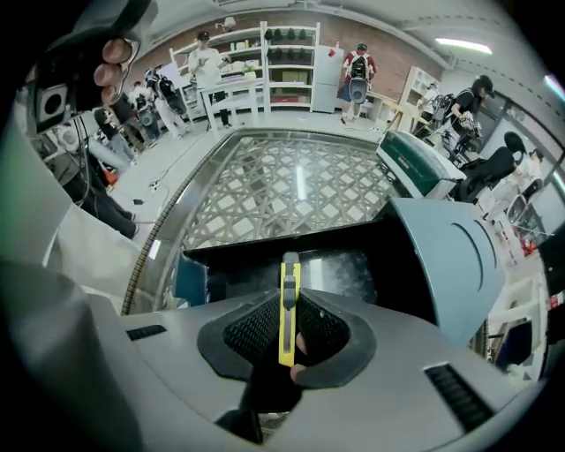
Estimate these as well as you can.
Question: Tell me the distance from the camera to the lattice-topped table at (282, 181). Measure in centimeters.
Answer: 23.1

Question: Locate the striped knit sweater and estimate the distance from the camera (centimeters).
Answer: Not in frame.

